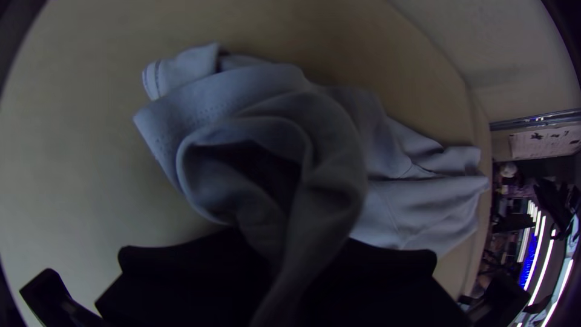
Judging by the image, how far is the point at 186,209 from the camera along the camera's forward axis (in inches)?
4.42

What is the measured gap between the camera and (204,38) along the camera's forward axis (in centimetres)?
11.8

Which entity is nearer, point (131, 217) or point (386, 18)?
point (131, 217)

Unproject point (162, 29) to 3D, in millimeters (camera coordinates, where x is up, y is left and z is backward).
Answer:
(95, 80, -106)

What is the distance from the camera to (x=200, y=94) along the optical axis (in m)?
0.083

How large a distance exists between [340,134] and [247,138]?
0.131 feet

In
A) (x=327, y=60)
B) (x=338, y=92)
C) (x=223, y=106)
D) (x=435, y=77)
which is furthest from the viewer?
(x=435, y=77)

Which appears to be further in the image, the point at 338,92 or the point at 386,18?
the point at 386,18

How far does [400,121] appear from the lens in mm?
194

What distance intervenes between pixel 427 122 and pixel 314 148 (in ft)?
0.767

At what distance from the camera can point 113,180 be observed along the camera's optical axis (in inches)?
3.74

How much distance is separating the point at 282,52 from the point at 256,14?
4.1cm

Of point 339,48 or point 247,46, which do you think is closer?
point 247,46

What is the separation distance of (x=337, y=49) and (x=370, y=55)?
47mm

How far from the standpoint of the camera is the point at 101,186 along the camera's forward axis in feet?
0.301

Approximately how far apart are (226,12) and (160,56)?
0.061 meters

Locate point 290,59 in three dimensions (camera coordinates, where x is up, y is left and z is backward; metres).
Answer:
(0.080, -0.010, -0.142)

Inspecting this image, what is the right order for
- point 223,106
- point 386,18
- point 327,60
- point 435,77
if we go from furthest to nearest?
point 435,77
point 386,18
point 327,60
point 223,106

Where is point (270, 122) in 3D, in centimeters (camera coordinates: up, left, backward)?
(1.8, 0.3, -8.5)

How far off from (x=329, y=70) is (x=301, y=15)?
0.193 ft

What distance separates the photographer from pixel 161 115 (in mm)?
82

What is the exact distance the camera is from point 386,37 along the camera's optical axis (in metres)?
0.198

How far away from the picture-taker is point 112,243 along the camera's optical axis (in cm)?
9.2
